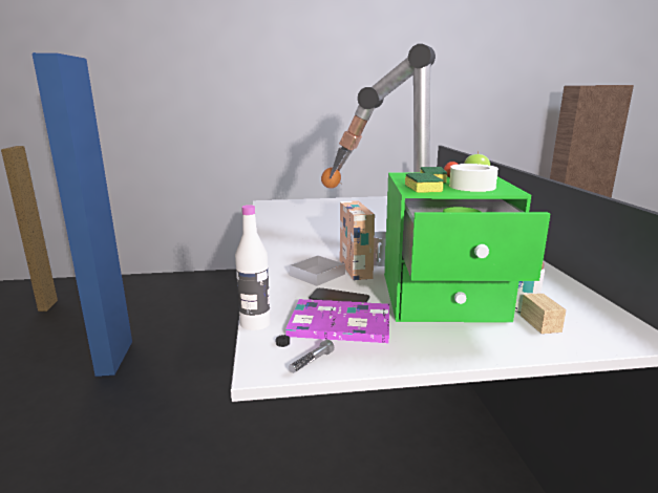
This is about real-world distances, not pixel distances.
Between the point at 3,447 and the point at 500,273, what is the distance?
2.019m

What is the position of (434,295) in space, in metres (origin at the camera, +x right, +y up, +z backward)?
(0.259, -0.119, -1.125)

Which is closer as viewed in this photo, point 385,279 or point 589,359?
point 589,359

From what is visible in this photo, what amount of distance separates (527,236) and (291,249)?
92.9cm

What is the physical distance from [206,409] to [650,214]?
71.32 inches

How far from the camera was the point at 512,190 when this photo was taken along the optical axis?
1.108m

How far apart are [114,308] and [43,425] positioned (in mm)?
605

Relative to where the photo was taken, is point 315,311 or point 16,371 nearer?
point 315,311

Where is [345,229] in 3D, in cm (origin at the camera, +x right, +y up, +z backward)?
(5.3, 5.5, -146.4)

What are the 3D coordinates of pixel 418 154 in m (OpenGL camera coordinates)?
(0.293, 0.301, -1.514)

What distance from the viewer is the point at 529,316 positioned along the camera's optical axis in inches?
45.21

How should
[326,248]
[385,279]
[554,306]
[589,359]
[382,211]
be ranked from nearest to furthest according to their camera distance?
1. [589,359]
2. [554,306]
3. [385,279]
4. [326,248]
5. [382,211]

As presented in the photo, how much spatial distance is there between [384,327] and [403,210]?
0.281 m

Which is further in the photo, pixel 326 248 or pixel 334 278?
pixel 326 248

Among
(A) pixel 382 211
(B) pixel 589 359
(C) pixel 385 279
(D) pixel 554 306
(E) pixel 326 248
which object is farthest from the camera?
(A) pixel 382 211

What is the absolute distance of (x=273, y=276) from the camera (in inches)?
57.12

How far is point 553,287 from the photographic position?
1360 millimetres

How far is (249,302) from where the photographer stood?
1100mm

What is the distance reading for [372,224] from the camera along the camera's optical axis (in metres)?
1.372

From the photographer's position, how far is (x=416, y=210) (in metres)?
1.261

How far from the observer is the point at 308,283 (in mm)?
1395

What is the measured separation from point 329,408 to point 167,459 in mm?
694

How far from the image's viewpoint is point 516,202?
1119mm
